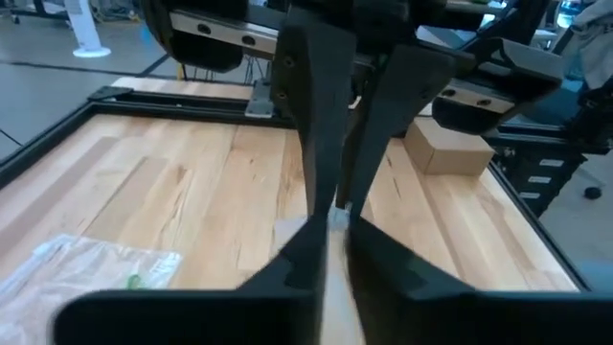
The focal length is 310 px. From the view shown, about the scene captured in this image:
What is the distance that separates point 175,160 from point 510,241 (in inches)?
19.55

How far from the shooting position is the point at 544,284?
14.15 inches

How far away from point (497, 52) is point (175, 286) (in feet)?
1.09

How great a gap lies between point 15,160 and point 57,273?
225 millimetres

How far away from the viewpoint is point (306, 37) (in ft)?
0.40

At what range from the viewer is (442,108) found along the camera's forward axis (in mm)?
185

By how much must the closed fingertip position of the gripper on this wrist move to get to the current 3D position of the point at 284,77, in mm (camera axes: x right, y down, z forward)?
(-21, -65, 35)

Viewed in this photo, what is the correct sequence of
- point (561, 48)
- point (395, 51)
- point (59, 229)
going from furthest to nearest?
point (561, 48) → point (59, 229) → point (395, 51)

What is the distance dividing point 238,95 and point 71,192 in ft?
1.20

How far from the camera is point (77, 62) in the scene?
276.0cm

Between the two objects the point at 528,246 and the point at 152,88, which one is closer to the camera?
the point at 528,246

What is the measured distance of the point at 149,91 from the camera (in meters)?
0.64

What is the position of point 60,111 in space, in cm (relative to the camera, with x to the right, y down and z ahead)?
(-165.9, -42.7, 205.1)

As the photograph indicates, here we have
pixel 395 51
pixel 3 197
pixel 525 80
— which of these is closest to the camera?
pixel 395 51

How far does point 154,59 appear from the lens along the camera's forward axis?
2.98 m

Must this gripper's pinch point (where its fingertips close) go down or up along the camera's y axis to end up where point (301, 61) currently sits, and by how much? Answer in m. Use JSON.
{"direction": "up", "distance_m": 0.067}

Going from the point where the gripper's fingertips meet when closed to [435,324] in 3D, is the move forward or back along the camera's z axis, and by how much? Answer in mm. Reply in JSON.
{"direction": "back", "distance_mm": 63}

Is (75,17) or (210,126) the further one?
(75,17)

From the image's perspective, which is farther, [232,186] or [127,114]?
[127,114]

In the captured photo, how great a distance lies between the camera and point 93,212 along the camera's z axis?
1.270 feet

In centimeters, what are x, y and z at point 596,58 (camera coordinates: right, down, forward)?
(152.7, -62.0, 163.6)

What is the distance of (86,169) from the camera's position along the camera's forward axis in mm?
452

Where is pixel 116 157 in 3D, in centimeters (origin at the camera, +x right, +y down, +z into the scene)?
(-30.1, -2.8, 48.1)

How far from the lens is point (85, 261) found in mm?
331

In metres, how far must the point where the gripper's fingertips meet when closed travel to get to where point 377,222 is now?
0.32

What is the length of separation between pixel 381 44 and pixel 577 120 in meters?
0.71

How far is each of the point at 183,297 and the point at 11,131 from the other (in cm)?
251.4
